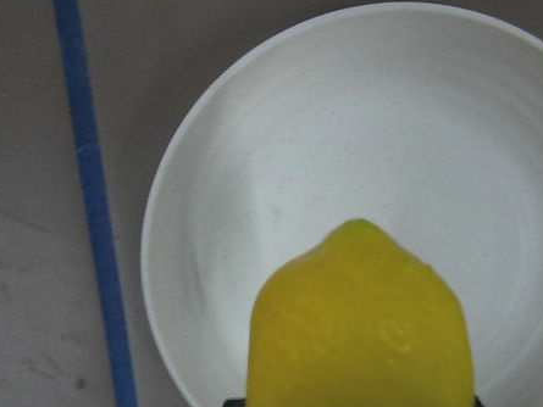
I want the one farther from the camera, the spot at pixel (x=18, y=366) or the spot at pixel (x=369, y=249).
The spot at pixel (x=18, y=366)

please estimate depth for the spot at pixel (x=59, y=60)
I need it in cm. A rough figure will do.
24 cm

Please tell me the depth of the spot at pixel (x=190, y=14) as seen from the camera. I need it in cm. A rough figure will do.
23 cm

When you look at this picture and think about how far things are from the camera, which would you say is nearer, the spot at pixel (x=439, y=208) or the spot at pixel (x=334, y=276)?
The spot at pixel (x=334, y=276)

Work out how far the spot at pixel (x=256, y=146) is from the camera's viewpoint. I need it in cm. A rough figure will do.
23 cm

